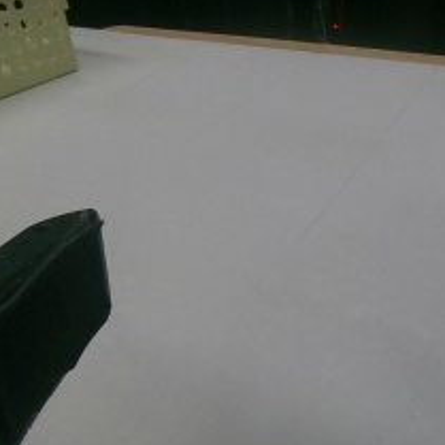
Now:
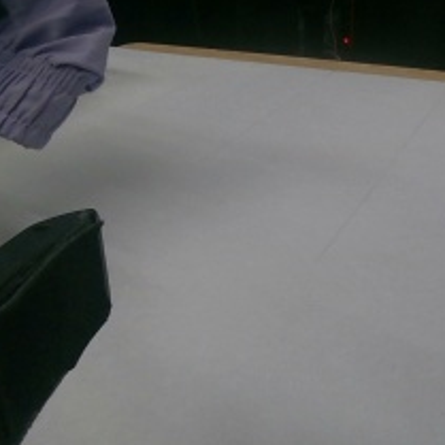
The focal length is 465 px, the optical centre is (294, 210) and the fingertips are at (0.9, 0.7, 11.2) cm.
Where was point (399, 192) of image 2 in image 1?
[384, 175]
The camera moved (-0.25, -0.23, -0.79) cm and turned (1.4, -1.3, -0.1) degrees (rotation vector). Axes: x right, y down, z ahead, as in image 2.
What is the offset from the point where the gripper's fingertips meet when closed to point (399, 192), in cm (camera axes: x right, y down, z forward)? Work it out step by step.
In image 1: (384, 175)
Lens distortion: small
Without the rotation = (384, 175) rotated by (-1.4, 1.3, 0.1) degrees = (395, 186)
Disparity in y = 186 - 192 = -6 px, too small to triangulate
Depth: about 27.3 cm
Right of the camera = (x - centre x) * depth / focal length = (399 - 294) * 27.3 / 465 = 6.2 cm
Down from the camera = (y - centre y) * depth / focal length = (192 - 210) * 27.3 / 465 = -1.1 cm
Offset = (right, down, depth) - fingertips = (6.2, -1.1, 27.3) - (0.9, 0.7, 11.2) = (5.3, -1.8, 16.1) cm
Would the fingertips close on that exact spot? no
